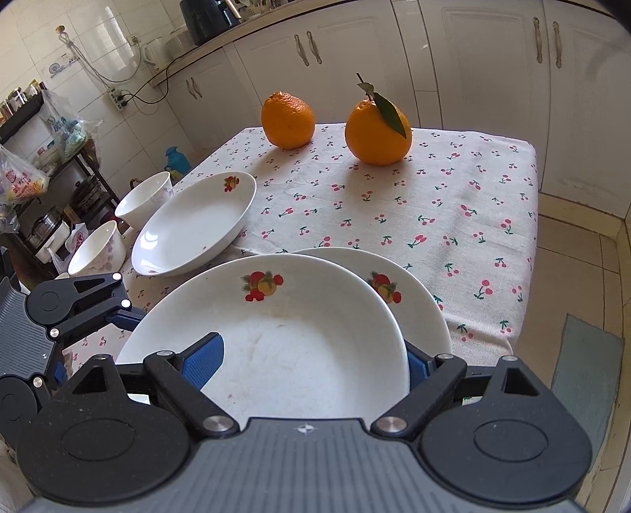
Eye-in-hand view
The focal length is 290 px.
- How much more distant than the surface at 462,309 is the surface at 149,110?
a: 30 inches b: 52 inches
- b
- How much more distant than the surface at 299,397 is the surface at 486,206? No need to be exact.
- 4 inches
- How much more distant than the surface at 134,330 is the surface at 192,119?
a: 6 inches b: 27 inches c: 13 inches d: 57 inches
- d
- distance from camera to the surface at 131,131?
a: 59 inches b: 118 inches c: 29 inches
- a
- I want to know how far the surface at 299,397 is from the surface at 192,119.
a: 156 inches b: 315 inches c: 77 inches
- c
